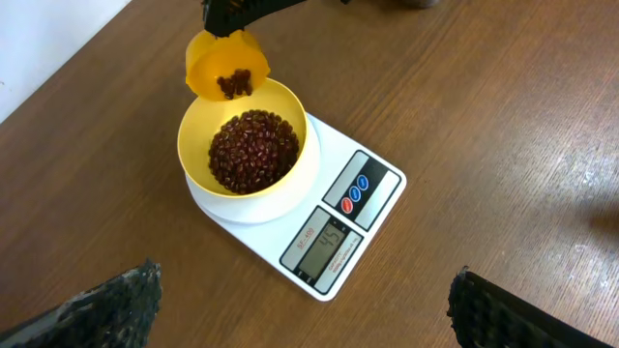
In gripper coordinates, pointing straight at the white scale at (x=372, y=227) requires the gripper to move down.
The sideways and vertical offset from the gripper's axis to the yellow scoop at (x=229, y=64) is 61 mm to the left and 43 mm up.
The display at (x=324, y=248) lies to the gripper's right.
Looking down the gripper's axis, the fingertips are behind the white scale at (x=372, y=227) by 187 mm.
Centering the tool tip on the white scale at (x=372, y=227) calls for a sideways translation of 63 mm to the right.
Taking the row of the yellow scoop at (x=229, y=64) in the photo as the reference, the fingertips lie below it.
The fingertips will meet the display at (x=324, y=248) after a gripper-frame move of 14 mm to the right, 127 mm down and 173 mm forward.
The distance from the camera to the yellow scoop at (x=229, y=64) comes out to 241 mm.
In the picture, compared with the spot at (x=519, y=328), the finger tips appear higher.
